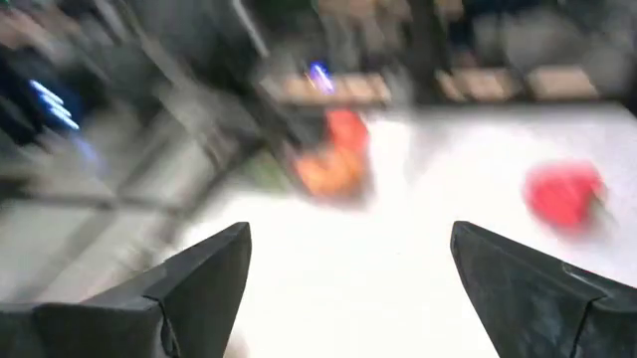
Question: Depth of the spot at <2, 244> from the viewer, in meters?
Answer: approximately 1.761 m

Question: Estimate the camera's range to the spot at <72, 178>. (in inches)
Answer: approximately 88.5 in

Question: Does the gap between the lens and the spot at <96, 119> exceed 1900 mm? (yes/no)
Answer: yes

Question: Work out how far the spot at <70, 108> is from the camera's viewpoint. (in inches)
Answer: approximately 109.5 in

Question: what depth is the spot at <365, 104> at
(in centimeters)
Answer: approximately 72.5 cm

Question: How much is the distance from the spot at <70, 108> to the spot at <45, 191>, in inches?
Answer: approximately 39.7 in

